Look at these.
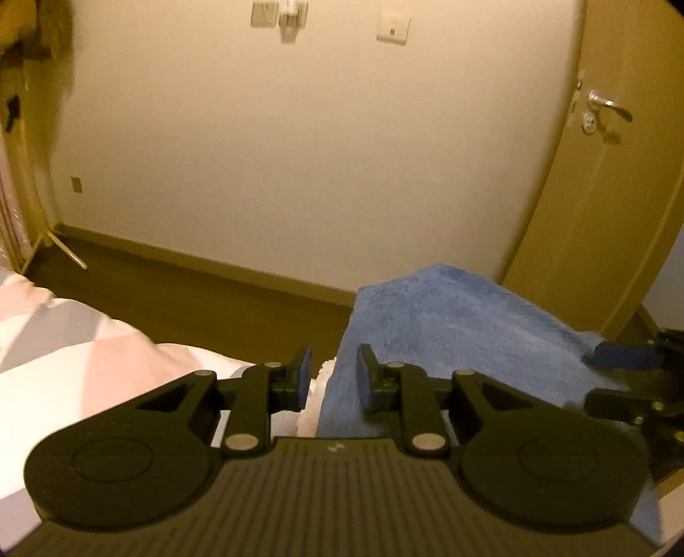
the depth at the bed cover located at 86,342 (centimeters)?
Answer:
About 26.0 centimetres
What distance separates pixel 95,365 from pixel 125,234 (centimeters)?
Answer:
About 136.1 centimetres
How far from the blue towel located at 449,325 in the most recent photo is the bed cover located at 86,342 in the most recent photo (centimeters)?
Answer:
About 35.1 centimetres
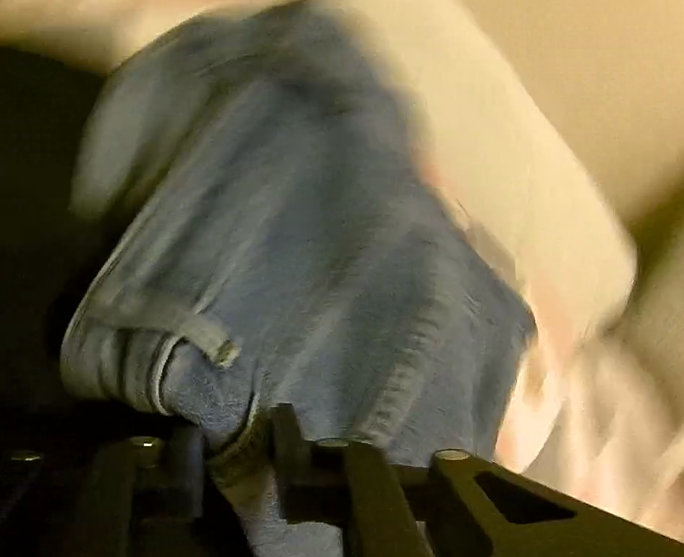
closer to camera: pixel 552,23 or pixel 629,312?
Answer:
Pixel 552,23
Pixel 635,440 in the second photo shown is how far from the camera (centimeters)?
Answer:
About 80.3 centimetres
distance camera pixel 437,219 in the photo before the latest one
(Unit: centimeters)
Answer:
About 107.0 centimetres
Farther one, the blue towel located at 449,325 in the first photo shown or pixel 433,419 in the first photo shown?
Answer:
The blue towel located at 449,325 in the first photo shown
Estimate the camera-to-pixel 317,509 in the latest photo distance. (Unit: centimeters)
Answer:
About 9.6 centimetres
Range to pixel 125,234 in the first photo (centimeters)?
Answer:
About 131.4 centimetres
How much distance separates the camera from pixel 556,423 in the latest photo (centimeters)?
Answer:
About 55.9 centimetres
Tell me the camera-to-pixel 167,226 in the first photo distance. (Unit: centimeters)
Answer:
About 125.0 centimetres
